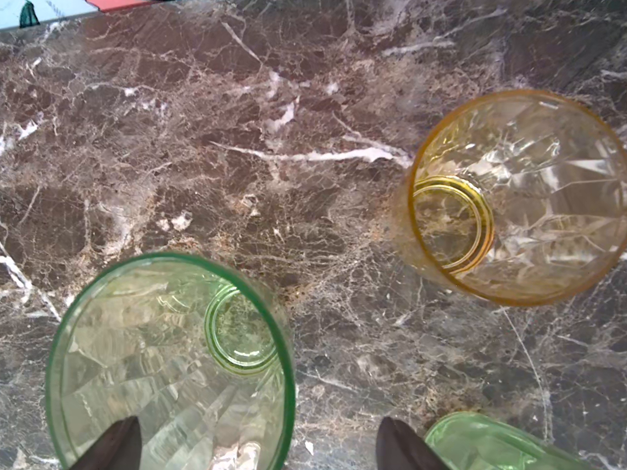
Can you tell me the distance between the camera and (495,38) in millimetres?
256

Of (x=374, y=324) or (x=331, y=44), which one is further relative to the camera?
(x=331, y=44)

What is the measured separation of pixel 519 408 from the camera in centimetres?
23.2

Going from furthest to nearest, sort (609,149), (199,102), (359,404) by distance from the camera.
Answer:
(199,102)
(359,404)
(609,149)

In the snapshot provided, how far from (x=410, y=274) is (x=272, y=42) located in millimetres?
189

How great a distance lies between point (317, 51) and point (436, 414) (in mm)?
250

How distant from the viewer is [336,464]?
0.225 meters

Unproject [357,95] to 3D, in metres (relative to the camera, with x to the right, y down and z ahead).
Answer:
(0.029, -0.093, 0.252)

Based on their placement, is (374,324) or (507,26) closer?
(374,324)

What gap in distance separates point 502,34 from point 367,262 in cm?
17.1

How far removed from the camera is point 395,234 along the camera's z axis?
0.241 meters

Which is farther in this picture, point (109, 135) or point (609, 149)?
point (109, 135)

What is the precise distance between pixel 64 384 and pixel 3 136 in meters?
0.269

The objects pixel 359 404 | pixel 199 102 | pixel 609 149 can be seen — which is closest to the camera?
pixel 609 149

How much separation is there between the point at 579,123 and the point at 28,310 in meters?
0.361

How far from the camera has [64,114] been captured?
9.78 inches

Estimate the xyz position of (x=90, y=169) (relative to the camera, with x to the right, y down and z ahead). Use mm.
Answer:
(-182, -50, 244)

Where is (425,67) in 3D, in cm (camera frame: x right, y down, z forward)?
(7.5, -10.9, 25.4)

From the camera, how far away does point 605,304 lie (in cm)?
23.9

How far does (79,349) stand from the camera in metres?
0.100

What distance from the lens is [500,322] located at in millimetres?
237

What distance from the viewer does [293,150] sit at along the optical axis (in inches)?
9.73

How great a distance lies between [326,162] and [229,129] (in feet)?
0.252
